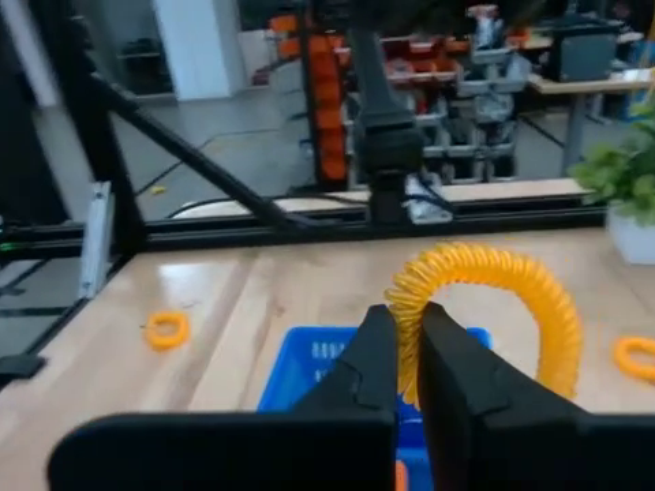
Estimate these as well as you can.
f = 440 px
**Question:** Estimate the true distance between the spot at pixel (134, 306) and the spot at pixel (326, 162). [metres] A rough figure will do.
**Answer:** 2.2

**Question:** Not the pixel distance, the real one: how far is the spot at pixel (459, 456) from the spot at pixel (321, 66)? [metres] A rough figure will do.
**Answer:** 2.6

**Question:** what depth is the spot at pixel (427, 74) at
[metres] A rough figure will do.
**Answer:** 2.0

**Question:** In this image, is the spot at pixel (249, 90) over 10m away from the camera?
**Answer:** no

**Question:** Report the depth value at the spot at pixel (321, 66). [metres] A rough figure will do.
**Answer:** 2.4

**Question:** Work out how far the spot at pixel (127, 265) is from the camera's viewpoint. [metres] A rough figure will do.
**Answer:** 0.6

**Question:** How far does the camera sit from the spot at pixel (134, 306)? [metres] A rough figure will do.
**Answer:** 0.5

